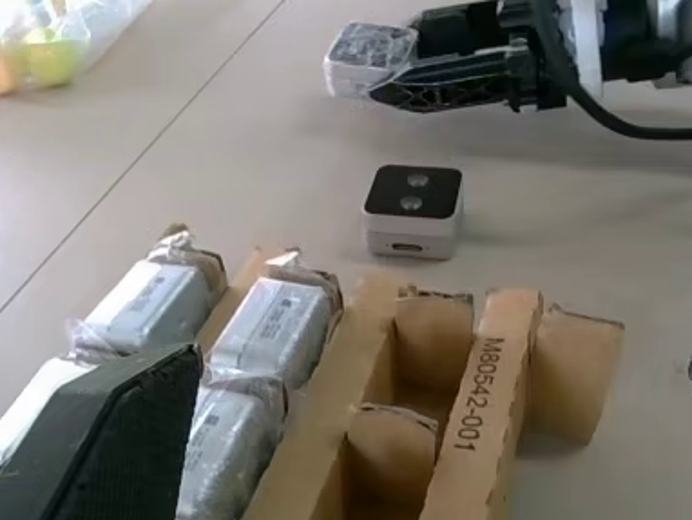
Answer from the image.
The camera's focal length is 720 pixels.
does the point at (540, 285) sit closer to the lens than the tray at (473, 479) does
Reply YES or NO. NO
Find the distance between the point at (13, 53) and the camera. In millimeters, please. about 439mm
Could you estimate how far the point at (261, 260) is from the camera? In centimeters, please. about 26.3cm
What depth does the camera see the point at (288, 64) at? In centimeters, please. about 45.8cm
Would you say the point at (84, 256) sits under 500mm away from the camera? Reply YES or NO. YES
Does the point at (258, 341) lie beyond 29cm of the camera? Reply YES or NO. NO
